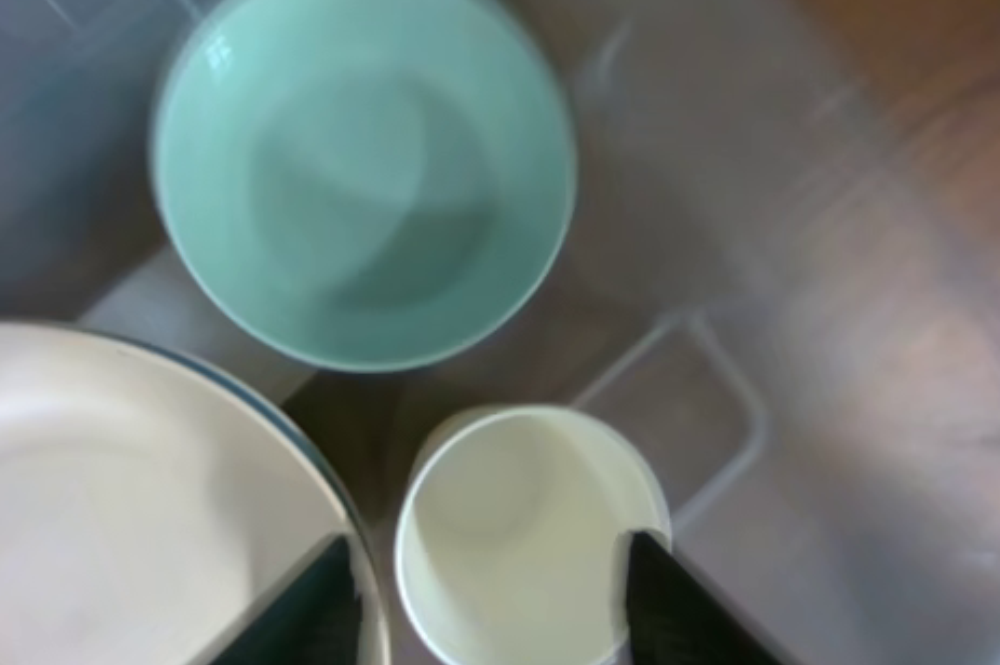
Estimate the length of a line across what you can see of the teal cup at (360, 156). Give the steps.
Physical span ≈ 12.9 cm
Edges: (214, 10), (515, 311)
Apparent span = √((515 − 214)² + (311 − 10)²) = 426 px
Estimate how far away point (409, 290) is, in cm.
25.8
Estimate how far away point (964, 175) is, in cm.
32.0
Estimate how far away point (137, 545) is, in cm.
23.9
